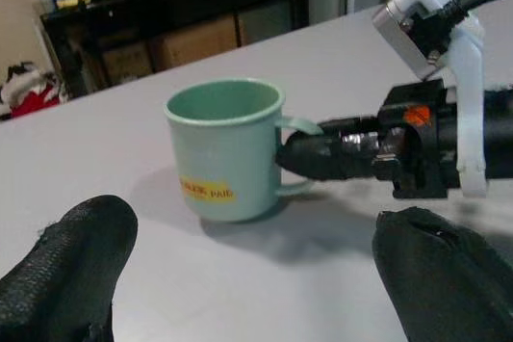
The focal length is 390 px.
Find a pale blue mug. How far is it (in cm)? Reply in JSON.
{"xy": [226, 121], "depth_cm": 25.0}
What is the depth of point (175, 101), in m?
0.299
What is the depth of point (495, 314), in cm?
6.5
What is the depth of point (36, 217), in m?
0.349
